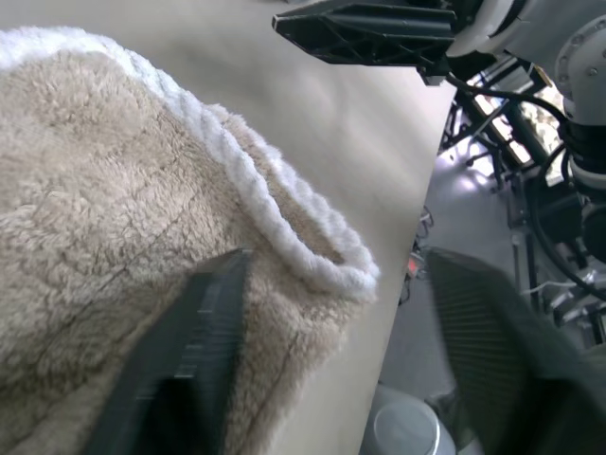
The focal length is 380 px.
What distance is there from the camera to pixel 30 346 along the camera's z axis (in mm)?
72

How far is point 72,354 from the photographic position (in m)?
0.08

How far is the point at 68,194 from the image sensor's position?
0.288 ft

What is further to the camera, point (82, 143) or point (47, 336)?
point (82, 143)

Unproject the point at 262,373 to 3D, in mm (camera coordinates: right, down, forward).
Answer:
(-11, 36, 93)

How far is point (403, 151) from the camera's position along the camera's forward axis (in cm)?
31.6

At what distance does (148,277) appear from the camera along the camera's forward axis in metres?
0.09

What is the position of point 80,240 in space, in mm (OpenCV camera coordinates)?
(-51, 3, 84)

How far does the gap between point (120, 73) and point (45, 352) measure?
0.269ft

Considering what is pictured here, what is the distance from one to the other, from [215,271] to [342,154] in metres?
0.18

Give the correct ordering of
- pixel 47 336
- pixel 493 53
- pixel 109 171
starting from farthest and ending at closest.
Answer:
pixel 493 53
pixel 109 171
pixel 47 336

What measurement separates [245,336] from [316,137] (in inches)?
6.52

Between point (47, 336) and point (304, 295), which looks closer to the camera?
point (47, 336)

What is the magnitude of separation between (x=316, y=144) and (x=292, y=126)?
0.02m

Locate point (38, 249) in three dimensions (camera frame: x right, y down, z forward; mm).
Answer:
(-57, 4, 78)

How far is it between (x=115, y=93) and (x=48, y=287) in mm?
62

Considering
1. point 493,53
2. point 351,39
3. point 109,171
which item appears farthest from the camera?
point 493,53

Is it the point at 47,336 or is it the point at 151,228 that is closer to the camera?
the point at 47,336

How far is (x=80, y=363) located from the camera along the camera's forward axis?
0.08m

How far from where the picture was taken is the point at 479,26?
17.3 cm

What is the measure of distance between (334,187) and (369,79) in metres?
0.16

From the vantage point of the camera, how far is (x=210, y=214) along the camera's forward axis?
11.2 cm

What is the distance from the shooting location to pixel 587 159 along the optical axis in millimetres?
247
